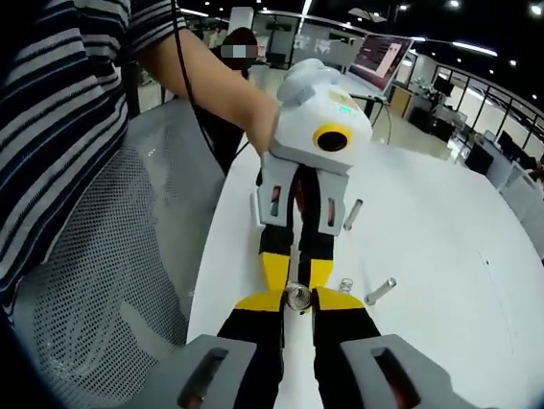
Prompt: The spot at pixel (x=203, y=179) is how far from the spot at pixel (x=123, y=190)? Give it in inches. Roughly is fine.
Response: 6 in

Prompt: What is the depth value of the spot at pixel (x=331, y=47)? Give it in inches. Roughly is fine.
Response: 159 in

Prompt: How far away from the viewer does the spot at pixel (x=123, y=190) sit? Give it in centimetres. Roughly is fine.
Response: 19 cm

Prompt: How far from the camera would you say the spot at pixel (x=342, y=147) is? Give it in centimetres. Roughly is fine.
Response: 14 cm

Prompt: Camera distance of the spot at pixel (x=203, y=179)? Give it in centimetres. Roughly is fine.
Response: 33 cm

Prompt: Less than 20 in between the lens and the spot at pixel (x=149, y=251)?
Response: yes

